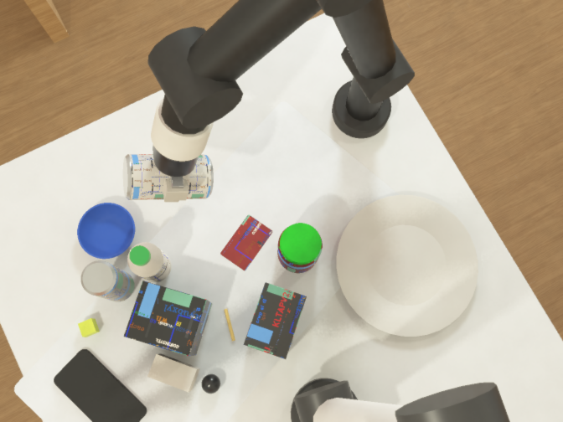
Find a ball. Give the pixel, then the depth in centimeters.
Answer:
[210, 383], 99.5 centimeters

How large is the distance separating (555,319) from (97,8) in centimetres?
189.7

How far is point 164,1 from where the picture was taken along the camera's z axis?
2223mm

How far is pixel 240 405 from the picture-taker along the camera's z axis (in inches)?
40.08

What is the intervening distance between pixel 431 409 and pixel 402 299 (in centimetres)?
59.4

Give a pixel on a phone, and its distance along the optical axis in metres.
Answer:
(98, 391), 1.012 metres

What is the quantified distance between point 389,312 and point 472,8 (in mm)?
1586

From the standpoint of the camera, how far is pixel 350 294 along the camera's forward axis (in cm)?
104.7

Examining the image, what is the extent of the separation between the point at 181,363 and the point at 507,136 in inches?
61.72

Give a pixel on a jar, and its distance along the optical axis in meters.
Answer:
[299, 248], 0.969 meters

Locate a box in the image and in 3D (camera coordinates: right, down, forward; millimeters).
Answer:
[275, 321], at (-9, 157, 878)

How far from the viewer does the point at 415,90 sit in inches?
85.19

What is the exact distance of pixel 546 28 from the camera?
7.299ft

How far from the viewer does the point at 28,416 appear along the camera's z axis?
1.910 metres

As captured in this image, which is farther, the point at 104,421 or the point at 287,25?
the point at 104,421

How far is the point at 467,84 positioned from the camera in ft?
7.126

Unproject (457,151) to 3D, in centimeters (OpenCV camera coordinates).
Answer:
(60.8, -20.4, 211.7)

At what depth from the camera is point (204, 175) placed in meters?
0.892

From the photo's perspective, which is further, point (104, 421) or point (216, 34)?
point (104, 421)

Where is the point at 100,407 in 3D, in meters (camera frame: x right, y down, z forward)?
(-0.293, 0.319, 1.006)

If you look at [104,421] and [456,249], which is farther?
[456,249]
